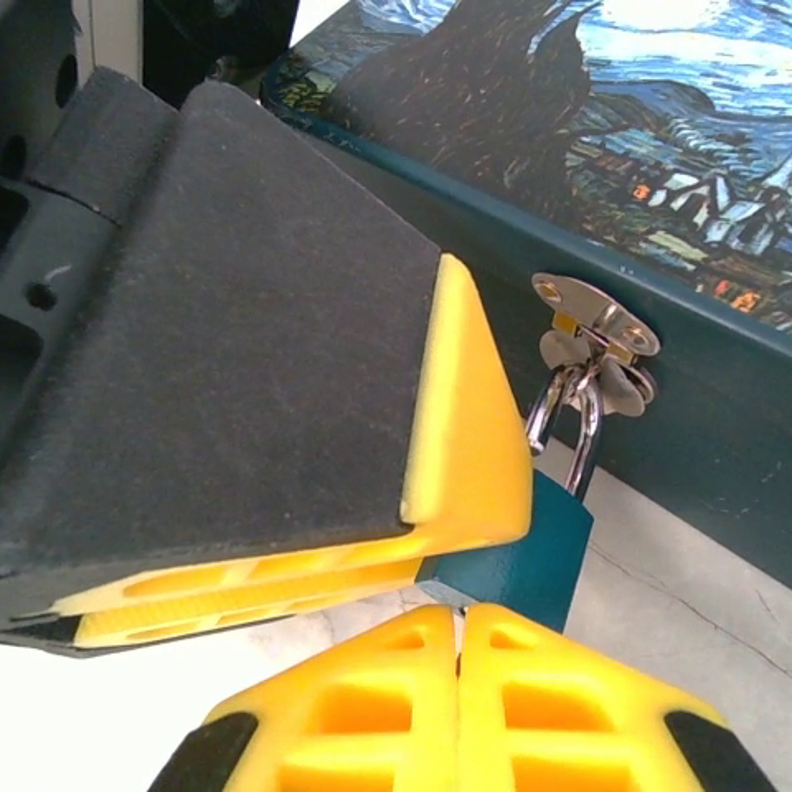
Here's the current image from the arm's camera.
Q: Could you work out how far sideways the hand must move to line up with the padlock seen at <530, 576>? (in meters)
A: 0.011 meters to the right.
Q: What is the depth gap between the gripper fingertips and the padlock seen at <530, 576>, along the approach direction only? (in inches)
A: 0.4 inches.
